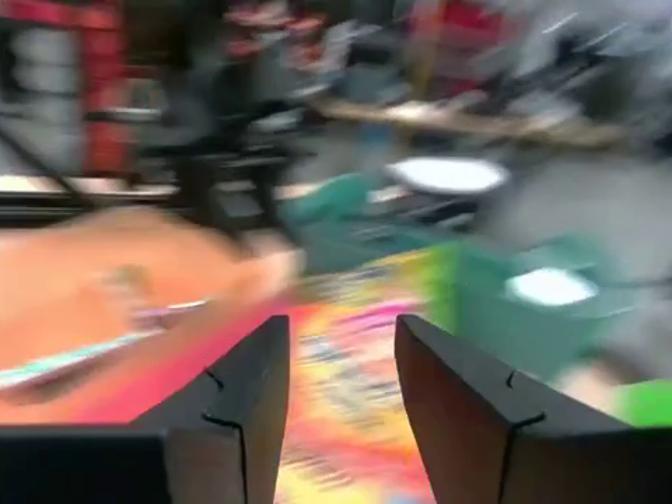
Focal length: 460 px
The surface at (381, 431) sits 24.5 cm from the camera.
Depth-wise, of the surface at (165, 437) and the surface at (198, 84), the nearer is the surface at (165, 437).
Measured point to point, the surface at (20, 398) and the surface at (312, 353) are 21.9 cm apart.
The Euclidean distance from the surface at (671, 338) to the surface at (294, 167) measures 260.8 cm.
